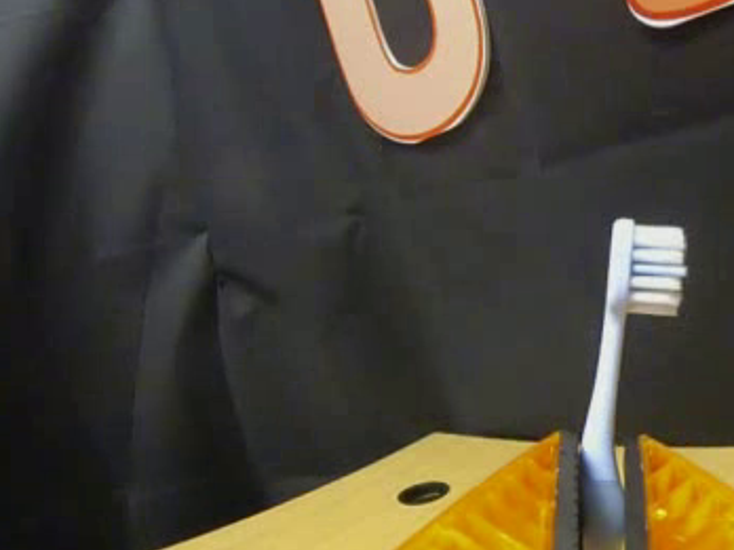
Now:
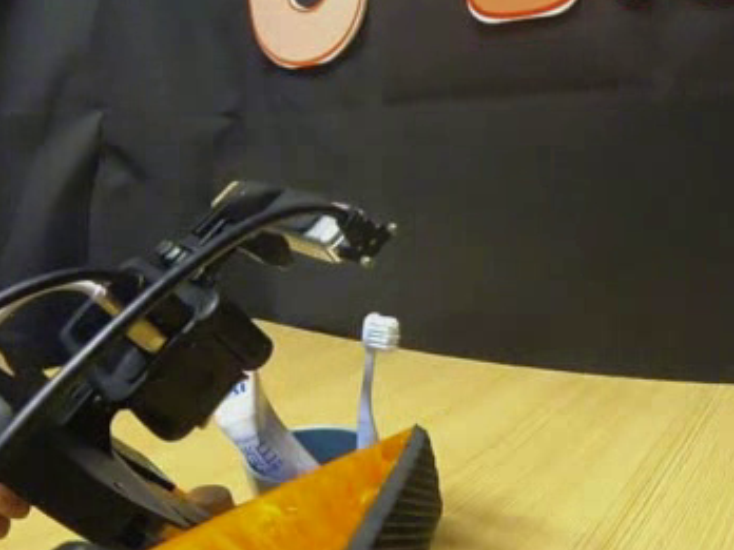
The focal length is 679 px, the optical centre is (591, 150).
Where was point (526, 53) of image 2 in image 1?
[724, 59]
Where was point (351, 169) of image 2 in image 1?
[521, 250]
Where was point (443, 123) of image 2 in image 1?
[640, 172]
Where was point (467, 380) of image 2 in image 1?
out of view
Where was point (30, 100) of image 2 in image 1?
[119, 231]
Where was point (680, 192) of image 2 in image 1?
out of view
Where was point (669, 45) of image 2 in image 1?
out of view
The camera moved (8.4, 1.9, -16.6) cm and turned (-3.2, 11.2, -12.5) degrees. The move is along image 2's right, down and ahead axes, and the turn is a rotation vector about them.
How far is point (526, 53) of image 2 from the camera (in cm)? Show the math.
Match in image 1: (724, 59)
Lens distortion: too large to triangulate
Estimated depth ≈ 60.5 cm
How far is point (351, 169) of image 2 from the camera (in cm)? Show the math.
Match in image 1: (521, 250)
Lens distortion: too large to triangulate
Estimated depth ≈ 73.2 cm
